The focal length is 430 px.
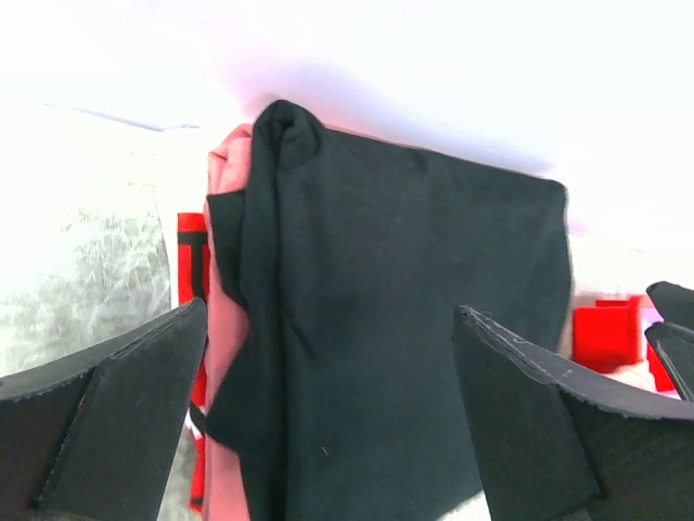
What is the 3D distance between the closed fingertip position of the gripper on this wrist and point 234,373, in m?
0.063

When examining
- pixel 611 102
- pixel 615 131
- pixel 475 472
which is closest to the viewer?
pixel 611 102

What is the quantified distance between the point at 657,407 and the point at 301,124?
166 mm

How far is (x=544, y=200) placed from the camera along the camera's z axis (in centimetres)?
30.6

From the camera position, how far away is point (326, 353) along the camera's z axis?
195mm

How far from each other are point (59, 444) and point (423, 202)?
0.666 feet

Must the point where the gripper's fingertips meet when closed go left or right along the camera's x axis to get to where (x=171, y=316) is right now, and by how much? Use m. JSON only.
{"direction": "left", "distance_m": 0.046}

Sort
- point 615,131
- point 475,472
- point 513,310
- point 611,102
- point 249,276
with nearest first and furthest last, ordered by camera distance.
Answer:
point 249,276 < point 611,102 < point 615,131 < point 475,472 < point 513,310

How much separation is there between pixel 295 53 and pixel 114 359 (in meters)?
0.138

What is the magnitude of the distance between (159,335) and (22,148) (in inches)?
6.13

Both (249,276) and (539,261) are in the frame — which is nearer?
(249,276)

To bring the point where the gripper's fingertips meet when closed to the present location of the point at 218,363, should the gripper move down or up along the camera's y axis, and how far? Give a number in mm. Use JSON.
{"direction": "down", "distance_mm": 28}

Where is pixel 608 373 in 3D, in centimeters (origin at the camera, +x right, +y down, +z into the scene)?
(28.2, 11.8, 45.0)

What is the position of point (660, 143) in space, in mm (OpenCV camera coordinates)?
(189, -71, 251)

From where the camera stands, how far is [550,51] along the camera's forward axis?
6.51 inches

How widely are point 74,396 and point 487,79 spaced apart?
191 millimetres

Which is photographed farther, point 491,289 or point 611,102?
point 491,289

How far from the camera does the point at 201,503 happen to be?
0.710 ft

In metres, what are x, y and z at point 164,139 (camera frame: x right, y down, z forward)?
(-0.099, -0.068, 0.231)

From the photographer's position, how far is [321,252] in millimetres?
195

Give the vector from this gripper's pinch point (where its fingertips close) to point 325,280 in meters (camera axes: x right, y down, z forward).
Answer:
(-0.003, -0.010, 0.047)

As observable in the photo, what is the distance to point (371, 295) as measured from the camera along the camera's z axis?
0.215 metres

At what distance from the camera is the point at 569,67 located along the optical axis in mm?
176

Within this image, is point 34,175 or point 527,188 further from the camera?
point 527,188

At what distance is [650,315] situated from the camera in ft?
1.545

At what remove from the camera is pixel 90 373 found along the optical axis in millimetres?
84

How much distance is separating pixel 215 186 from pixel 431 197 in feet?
0.392
